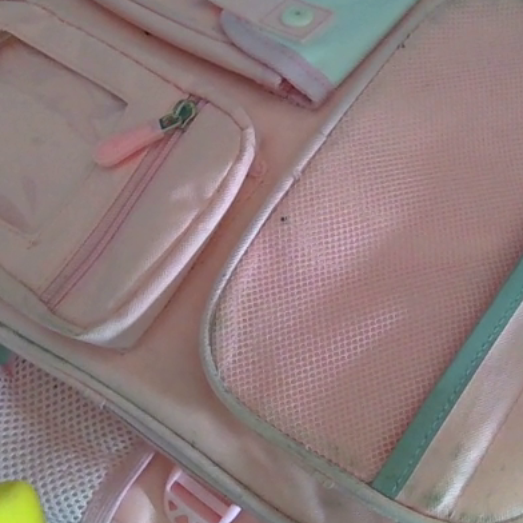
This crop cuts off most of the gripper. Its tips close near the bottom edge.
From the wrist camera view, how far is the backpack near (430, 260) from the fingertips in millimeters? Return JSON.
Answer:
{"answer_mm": 127}
